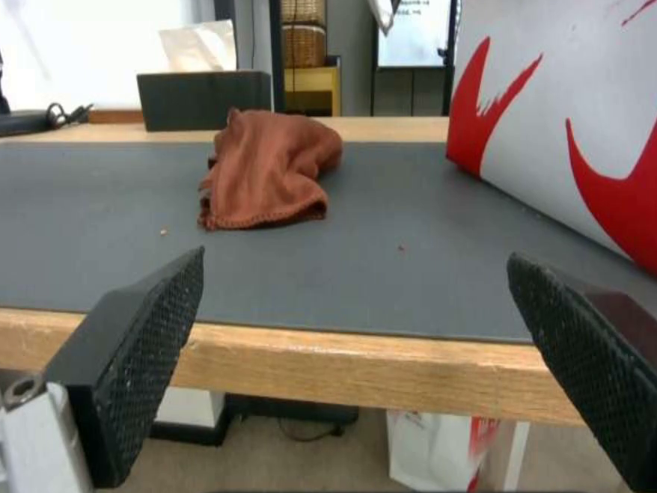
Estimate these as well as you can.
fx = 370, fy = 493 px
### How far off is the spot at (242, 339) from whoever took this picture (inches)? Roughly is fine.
About 7 inches from the camera.

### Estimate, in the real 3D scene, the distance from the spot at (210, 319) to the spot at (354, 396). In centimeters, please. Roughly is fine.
7 centimeters

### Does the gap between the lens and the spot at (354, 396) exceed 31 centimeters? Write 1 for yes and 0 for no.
0

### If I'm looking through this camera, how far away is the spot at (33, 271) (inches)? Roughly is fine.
Estimated at 9 inches.

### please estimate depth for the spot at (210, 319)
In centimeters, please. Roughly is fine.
It's about 18 centimeters away.

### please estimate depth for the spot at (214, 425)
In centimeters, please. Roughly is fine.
It's roughly 111 centimeters from the lens.

